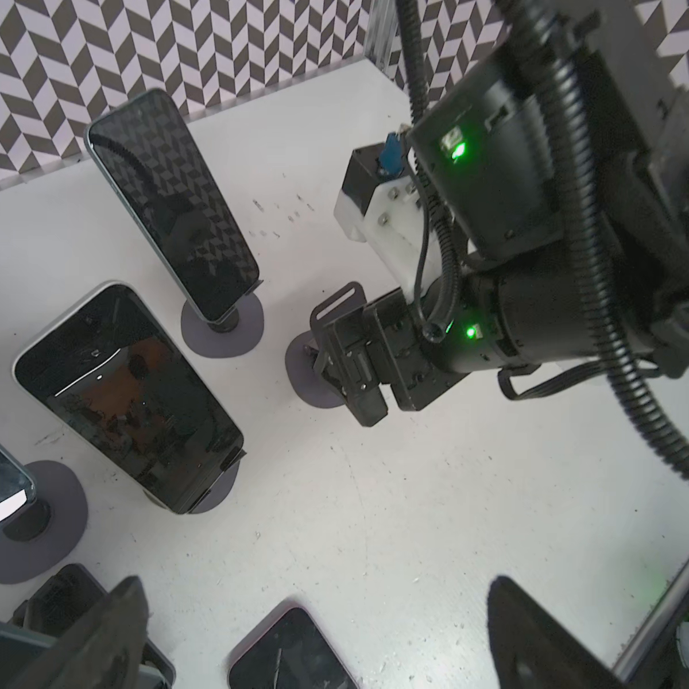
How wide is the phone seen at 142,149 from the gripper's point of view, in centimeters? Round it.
7 centimeters, roughly.
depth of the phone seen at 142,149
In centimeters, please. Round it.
Its depth is about 26 centimeters.
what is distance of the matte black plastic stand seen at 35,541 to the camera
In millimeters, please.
Looks like 300 millimeters.
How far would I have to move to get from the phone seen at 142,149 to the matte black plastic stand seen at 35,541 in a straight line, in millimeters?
Roughly 288 millimeters in a straight line.
